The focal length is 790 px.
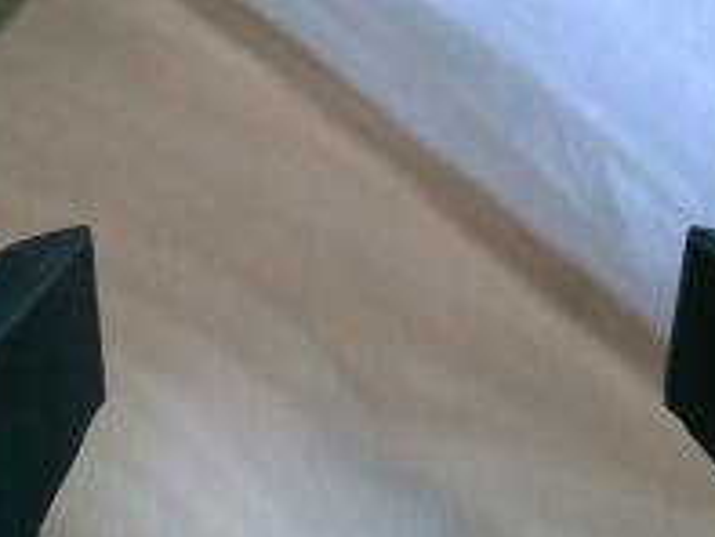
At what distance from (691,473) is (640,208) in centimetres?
5.0

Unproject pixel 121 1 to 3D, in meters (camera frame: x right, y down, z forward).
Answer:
(-0.067, -0.075, 0.215)

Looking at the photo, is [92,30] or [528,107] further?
[92,30]

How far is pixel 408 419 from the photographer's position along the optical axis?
15.0 cm

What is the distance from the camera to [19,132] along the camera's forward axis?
0.597ft

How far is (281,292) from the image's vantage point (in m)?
0.163

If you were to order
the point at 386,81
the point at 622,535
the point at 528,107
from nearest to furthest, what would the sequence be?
the point at 622,535 → the point at 528,107 → the point at 386,81

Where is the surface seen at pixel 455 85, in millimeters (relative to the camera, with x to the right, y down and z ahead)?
(22, -41, 176)

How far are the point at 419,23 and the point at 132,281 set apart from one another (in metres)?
0.086

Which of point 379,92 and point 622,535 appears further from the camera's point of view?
point 379,92

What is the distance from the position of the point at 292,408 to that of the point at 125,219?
5.7cm

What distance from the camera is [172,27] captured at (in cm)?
21.0

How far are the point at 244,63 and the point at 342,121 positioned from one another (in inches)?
1.29

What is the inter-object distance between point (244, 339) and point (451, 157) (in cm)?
6.9

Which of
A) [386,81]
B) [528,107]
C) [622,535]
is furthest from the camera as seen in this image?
[386,81]

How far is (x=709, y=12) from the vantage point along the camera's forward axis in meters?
0.236

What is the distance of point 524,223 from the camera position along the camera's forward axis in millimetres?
181

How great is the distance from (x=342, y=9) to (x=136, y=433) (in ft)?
0.370

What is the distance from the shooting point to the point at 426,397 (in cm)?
15.3

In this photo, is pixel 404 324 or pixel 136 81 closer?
pixel 404 324

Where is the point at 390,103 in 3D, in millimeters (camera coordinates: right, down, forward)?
(8, -41, 195)

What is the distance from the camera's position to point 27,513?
77 mm

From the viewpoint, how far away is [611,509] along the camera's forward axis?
144mm
